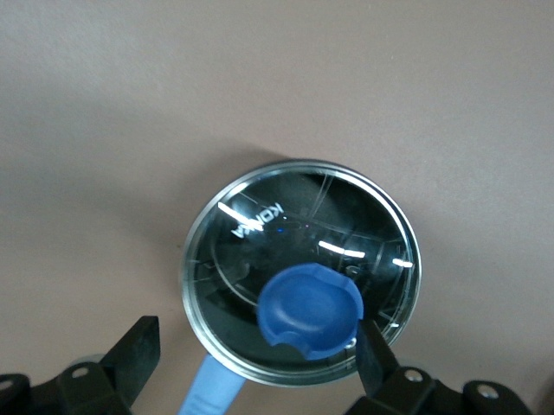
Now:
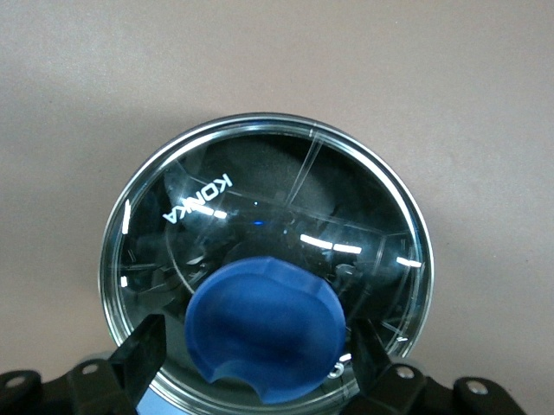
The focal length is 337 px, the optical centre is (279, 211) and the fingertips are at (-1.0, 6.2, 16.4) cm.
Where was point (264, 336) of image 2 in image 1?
[310, 316]
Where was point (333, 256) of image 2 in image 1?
[344, 259]
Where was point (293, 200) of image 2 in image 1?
[314, 215]
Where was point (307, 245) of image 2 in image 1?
[326, 250]
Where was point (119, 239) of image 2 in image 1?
[197, 247]
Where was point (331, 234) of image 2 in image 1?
[342, 242]
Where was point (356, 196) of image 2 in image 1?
[360, 213]
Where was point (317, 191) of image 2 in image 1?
[331, 208]
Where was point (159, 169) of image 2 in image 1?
[228, 198]
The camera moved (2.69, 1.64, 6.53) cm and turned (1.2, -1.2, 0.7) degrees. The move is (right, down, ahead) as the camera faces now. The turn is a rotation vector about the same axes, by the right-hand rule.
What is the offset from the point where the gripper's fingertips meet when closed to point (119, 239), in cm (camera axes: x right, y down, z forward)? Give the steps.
In image 1: (197, 247)
Lens distortion: small
Corrected for the turn = (197, 247) rotated by (-1.2, 1.2, -0.7) degrees = (205, 255)
Shift in x = 205 - 119 = 86 px
Pixels from centre = 205 - 279 = -74 px
Depth = (focal length * move right - pixels from centre * move ahead) / shift = (337 * 2.69 - (-74) * 6.53) / 86 = (906.53 - (-483.22)) / 86 = 1389.75 / 86 = 16.2 cm
Right of the camera = (x - centre x) * depth / focal length = (119 - 279) * 16.2 / 337 = -7.7 cm
Down from the camera = (y - centre y) * depth / focal length = (239 - 211) * 16.2 / 337 = 1.3 cm
From the fingertips = (right, down, depth) - fingertips = (-7.7, 1.3, 16.2) - (-1.0, 6.2, 16.4) = (-6.7, -4.9, -0.2) cm
Is that point where the fingertips would close? no
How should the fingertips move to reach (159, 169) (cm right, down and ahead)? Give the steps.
In image 1: (228, 198)
Lens distortion: small
Corrected for the turn = (228, 198) rotated by (-1.2, 1.2, -0.7) degrees = (235, 206)
Shift in x = 235 - 159 = 76 px
Pixels from centre = 235 - 279 = -44 px
Depth = (focal length * move right - pixels from centre * move ahead) / shift = (337 * 2.69 - (-44) * 6.53) / 76 = (906.53 - (-287.32)) / 76 = 1193.85 / 76 = 15.7 cm
Right of the camera = (x - centre x) * depth / focal length = (159 - 279) * 15.7 / 337 = -5.6 cm
Down from the camera = (y - centre y) * depth / focal length = (169 - 211) * 15.7 / 337 = -2.0 cm
From the fingertips = (right, down, depth) - fingertips = (-5.6, -2.0, 15.7) - (-1.0, 6.2, 16.4) = (-4.6, -8.2, -0.7) cm
Is that point where the fingertips would close? no
